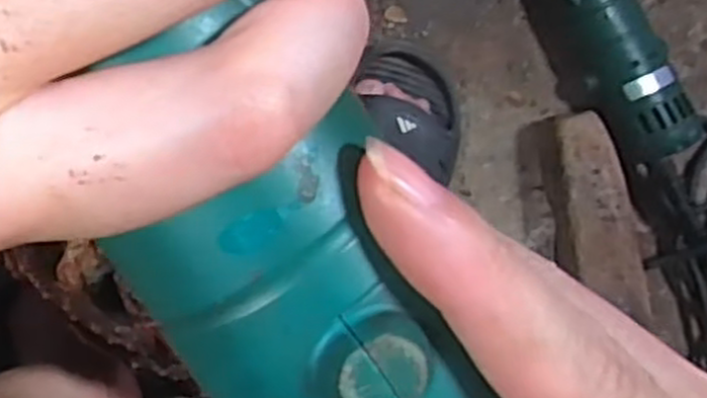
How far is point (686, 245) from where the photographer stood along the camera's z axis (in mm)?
649

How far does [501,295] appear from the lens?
0.409ft

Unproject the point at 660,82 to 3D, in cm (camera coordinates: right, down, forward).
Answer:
(20.5, -8.2, 60.3)

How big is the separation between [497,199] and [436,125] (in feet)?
0.285

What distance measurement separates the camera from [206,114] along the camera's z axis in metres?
0.100

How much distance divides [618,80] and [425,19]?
141mm

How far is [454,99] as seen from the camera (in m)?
0.623

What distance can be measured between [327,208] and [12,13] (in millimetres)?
55

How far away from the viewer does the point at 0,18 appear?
0.090 metres

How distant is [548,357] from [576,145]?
1.616ft

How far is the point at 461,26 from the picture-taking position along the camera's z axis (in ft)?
2.076

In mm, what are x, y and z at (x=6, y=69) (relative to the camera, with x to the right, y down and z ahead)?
(-43, -16, 93)

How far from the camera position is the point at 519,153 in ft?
2.154

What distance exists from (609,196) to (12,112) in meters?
0.548

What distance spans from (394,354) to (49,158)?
59 mm

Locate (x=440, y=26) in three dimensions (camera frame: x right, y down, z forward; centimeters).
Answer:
(6.3, -13.3, 63.1)

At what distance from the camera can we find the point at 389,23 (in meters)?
0.626

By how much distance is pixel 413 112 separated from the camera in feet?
1.929
